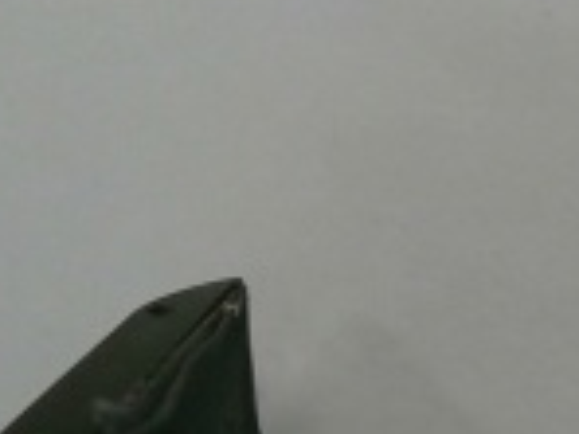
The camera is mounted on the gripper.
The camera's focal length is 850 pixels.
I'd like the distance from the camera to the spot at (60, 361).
0.12 m
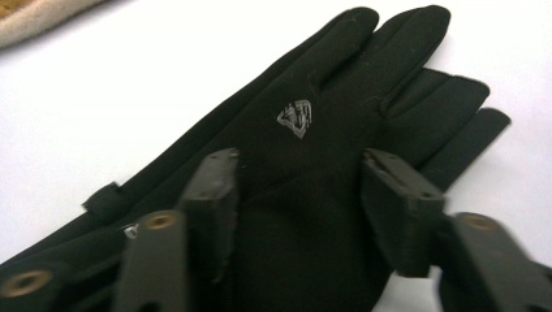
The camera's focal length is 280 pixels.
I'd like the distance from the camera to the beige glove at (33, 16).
0.16 m
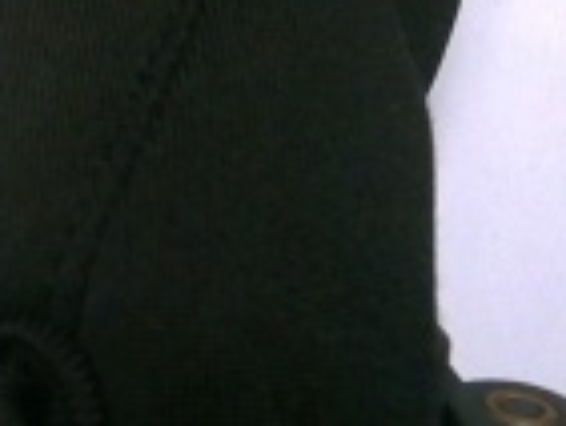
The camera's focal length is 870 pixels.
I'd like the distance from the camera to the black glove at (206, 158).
0.07 m
